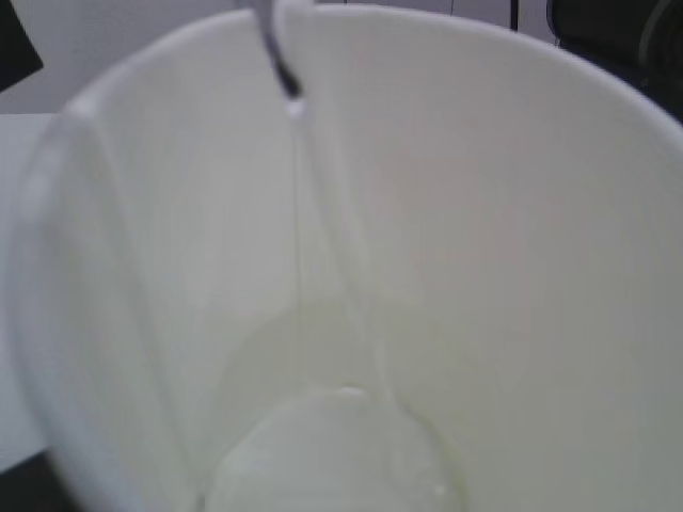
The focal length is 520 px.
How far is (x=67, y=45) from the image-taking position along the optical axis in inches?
23.85

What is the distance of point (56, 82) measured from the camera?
623 mm

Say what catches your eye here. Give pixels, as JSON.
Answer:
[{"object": "shallow pool", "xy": [343, 454]}]

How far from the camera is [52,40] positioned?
0.599 m

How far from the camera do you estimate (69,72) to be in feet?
2.030
